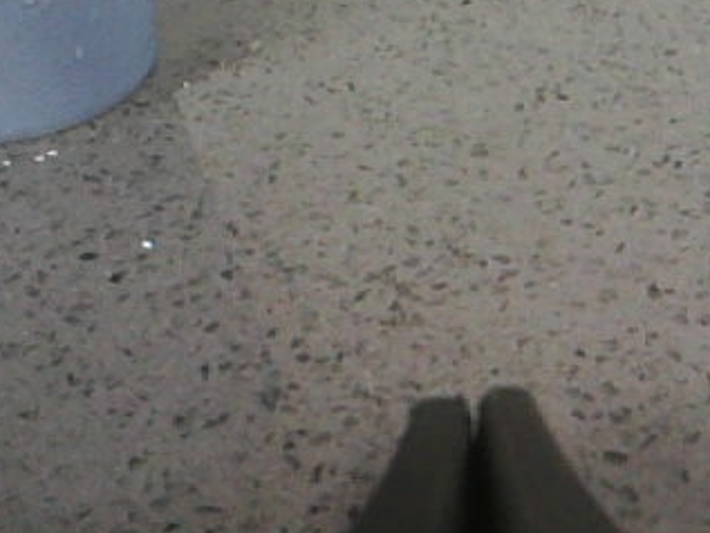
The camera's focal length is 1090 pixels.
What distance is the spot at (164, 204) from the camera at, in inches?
8 in

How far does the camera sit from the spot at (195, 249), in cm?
20 cm

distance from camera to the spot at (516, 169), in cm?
21 cm

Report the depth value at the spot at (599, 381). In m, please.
0.17 m

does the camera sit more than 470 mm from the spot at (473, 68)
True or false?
false

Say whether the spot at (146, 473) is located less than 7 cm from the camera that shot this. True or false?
false

